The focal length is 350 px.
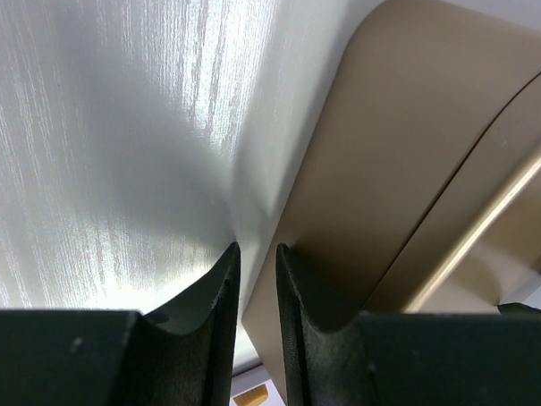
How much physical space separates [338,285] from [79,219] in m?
0.089

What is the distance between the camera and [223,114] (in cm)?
10.5

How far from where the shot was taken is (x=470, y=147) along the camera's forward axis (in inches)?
3.60

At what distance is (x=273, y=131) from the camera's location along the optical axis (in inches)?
4.68

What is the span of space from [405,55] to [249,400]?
9.13 inches

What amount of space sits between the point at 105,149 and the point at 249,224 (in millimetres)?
66

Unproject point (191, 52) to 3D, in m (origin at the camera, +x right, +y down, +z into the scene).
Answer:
(-0.020, -0.038, 0.089)

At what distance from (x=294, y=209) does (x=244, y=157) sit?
3.5cm

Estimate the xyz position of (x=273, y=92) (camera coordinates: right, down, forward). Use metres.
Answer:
(0.001, -0.034, 0.109)

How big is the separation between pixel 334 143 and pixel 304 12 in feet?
0.143

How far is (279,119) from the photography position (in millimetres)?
117

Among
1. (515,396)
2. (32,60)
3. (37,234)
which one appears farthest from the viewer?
(37,234)

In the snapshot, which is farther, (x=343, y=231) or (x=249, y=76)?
(x=343, y=231)

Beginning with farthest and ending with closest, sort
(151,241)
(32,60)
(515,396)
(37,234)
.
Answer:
1. (151,241)
2. (37,234)
3. (32,60)
4. (515,396)

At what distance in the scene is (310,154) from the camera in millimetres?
133

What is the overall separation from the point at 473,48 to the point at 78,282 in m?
0.140

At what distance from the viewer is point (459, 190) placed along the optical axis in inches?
3.71

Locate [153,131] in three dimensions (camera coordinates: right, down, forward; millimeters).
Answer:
(-33, -20, 97)

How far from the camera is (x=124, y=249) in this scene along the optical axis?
119mm

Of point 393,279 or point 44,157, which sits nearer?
point 44,157

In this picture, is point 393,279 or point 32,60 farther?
point 393,279

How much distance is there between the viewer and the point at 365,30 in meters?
0.112

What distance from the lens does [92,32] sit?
2.97 inches
